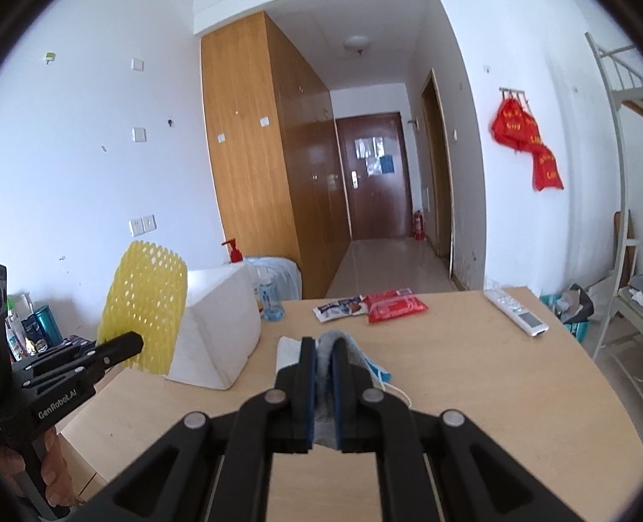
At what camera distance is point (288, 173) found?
172.5cm

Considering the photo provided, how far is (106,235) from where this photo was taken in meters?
0.932

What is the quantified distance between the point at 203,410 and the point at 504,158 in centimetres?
180.4

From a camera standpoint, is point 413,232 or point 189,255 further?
point 413,232

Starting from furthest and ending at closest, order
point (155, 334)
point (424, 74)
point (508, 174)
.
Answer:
point (424, 74) → point (508, 174) → point (155, 334)

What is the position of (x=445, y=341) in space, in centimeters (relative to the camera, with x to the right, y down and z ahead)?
(21.8, 13.8, 40.7)

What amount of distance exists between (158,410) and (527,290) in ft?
2.681

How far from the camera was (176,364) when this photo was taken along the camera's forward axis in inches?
14.68

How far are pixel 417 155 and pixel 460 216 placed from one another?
2.068m

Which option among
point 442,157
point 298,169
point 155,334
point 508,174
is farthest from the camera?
point 442,157

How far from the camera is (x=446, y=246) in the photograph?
9.386 ft

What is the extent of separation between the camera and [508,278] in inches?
57.14

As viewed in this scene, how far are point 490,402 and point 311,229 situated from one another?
1.973m

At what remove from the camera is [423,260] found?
9.631ft

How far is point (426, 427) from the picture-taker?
6.0 centimetres

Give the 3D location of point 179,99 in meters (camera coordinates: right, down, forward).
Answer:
(-0.972, -1.138, 1.365)

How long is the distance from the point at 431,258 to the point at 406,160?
171.9cm

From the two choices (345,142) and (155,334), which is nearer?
(155,334)

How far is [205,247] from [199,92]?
48.20 inches

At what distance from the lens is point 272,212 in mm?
1795

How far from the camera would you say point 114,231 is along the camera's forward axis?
97.9 cm

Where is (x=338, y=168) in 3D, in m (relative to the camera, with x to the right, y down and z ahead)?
(0.238, -1.337, 3.625)

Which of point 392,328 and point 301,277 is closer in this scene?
point 392,328
